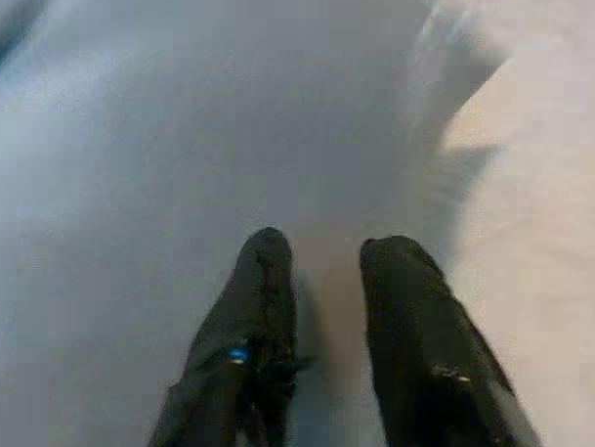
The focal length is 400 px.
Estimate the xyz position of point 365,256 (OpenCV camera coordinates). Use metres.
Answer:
(0.015, 0.008, 0.090)

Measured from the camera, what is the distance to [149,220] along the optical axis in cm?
11.5

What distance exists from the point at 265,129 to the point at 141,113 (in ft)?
0.138

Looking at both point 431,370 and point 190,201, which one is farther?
point 190,201

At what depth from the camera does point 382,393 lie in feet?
0.253

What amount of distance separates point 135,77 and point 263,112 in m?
0.048

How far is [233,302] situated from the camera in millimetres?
72

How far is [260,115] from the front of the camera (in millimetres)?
135

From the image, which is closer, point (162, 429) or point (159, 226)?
point (162, 429)

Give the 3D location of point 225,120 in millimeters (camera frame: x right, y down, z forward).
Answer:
(-24, -34, 132)

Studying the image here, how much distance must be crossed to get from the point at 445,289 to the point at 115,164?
0.103 meters

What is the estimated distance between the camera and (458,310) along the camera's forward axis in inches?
2.80

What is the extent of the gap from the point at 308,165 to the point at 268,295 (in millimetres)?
68

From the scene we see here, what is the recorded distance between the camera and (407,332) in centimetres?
6.7

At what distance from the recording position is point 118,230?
0.114 meters

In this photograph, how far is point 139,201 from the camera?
11.7cm

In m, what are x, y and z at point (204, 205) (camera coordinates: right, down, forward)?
(-0.028, -0.005, 0.119)

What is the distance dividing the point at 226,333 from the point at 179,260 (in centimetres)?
4.9

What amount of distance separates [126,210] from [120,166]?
0.054 feet

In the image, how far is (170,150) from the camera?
4.94 inches

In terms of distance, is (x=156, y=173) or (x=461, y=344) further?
(x=156, y=173)
